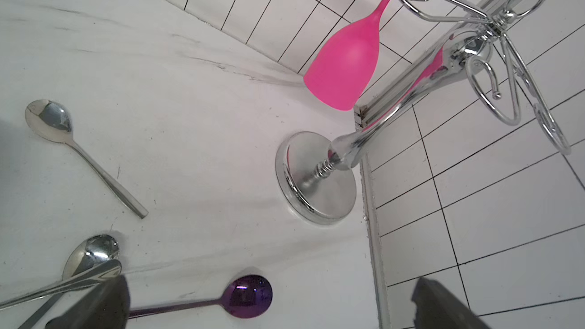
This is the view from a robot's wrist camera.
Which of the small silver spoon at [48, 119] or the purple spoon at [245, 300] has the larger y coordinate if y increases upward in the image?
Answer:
The small silver spoon
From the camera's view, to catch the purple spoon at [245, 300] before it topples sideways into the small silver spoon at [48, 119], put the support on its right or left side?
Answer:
Left
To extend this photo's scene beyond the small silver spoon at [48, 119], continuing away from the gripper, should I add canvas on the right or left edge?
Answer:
Left
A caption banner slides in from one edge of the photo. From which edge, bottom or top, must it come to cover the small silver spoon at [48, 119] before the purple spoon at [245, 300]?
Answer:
Top
